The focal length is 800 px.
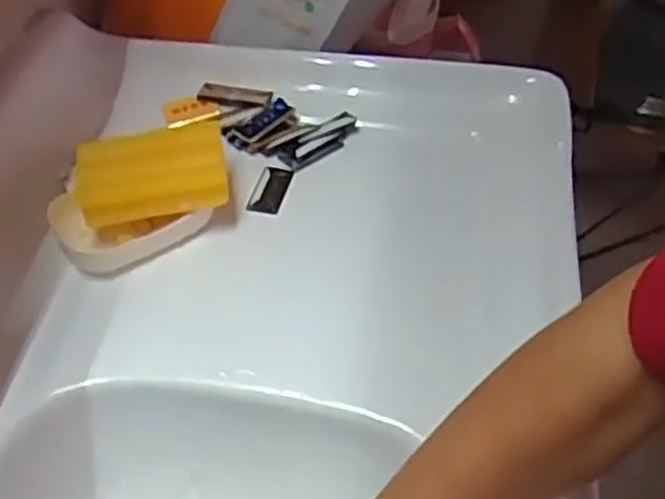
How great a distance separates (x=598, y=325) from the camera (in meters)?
0.374

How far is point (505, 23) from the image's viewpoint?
1.257m

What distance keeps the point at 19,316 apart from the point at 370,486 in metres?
0.287

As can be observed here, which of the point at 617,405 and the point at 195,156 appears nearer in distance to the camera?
the point at 617,405

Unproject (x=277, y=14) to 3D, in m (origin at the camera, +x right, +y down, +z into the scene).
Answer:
(-0.054, -0.232, 0.785)

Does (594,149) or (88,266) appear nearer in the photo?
(88,266)

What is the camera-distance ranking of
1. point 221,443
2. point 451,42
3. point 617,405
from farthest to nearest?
point 451,42
point 221,443
point 617,405

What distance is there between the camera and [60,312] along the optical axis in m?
0.577

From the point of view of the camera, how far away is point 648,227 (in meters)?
1.515

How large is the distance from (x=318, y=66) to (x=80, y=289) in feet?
0.952

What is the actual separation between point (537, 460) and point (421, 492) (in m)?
0.060

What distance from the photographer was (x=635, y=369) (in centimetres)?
36.3

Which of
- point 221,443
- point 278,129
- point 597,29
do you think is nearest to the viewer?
point 221,443

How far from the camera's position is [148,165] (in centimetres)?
56.2

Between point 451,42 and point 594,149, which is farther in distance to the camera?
point 594,149

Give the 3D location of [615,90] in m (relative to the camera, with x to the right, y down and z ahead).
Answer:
(0.488, -0.274, 1.394)

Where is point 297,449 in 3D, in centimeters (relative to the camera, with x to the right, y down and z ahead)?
(-2.3, 13.1, 52.2)

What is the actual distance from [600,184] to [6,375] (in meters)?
1.203

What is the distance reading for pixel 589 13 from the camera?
4.140ft

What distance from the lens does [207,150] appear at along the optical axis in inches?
22.57

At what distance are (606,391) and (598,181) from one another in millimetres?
1209

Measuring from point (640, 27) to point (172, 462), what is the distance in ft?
3.596

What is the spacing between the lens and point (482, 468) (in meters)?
0.391
